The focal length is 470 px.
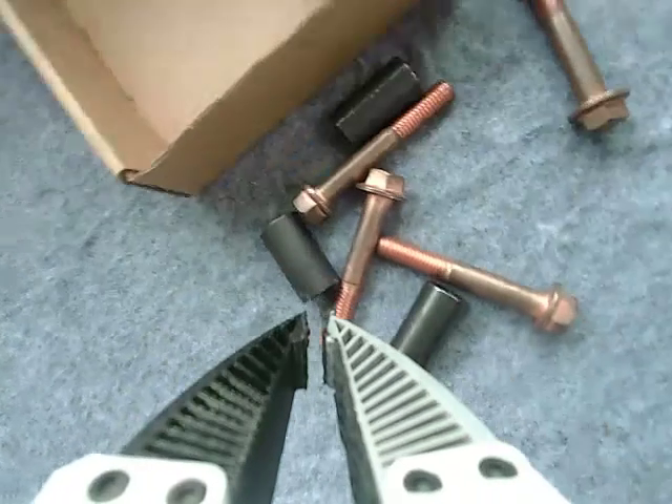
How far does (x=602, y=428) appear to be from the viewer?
0.176 m

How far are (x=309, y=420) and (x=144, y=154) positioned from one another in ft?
0.413

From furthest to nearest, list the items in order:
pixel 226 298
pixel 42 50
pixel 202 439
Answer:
pixel 226 298 → pixel 42 50 → pixel 202 439

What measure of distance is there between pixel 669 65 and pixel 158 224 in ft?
0.700

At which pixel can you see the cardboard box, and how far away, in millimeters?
[211,74], 208 millimeters

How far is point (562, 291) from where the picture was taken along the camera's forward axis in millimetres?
171

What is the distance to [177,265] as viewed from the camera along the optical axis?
21.2 centimetres

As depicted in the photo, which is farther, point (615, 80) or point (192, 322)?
point (192, 322)

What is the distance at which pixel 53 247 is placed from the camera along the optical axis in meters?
0.227

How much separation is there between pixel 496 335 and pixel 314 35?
0.128 meters

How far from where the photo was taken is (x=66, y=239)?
22.5cm

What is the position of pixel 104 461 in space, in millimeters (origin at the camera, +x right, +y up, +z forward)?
(-37, -33, 75)

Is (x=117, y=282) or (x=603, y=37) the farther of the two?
(x=117, y=282)

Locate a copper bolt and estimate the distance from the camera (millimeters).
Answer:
(362,236), 185 millimeters

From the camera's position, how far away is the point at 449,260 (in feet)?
0.594

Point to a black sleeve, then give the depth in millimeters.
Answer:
(299, 255), 185 millimeters

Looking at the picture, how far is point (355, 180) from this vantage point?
0.189 metres

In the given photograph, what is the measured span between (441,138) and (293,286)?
8.3cm

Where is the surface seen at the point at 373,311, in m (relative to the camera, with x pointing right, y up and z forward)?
(0.015, -0.024, 0.194)

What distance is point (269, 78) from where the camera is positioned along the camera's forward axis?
6.48 inches
